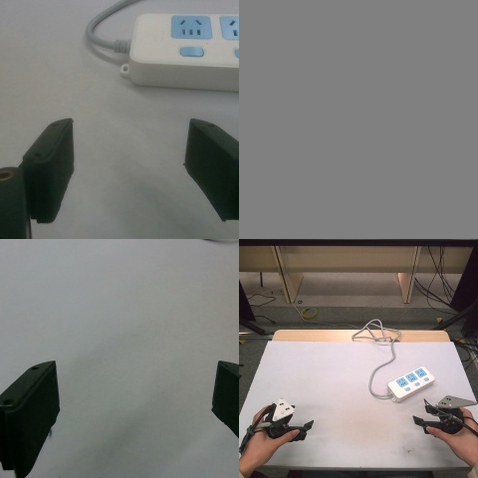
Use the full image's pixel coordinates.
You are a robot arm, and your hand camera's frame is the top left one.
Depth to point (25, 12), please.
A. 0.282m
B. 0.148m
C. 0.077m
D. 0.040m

A. 0.282m

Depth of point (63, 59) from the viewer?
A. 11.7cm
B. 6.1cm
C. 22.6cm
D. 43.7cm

C. 22.6cm

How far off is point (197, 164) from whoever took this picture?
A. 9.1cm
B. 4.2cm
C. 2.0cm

A. 9.1cm

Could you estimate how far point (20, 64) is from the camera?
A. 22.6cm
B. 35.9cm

A. 22.6cm

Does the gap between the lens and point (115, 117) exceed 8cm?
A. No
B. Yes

B. Yes

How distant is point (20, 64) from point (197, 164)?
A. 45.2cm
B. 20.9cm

B. 20.9cm

